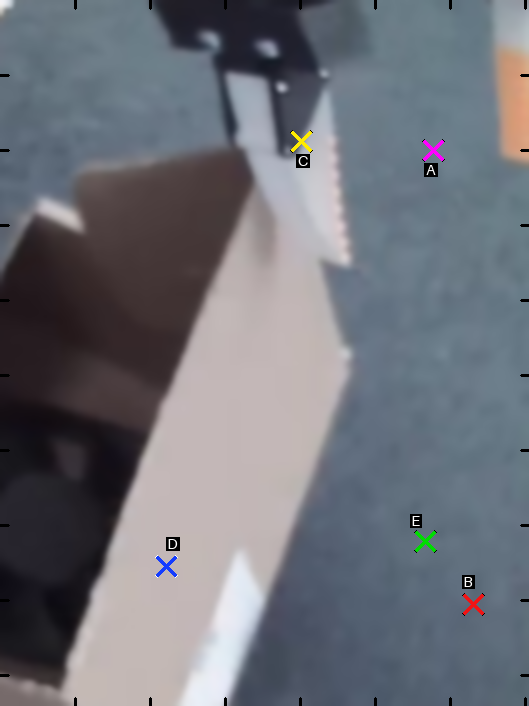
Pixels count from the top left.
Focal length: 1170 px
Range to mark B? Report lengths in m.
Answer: 0.509
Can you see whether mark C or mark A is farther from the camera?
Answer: mark A
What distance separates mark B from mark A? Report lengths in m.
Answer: 0.233
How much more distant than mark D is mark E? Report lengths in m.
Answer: 0.213
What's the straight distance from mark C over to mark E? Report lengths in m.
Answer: 0.256
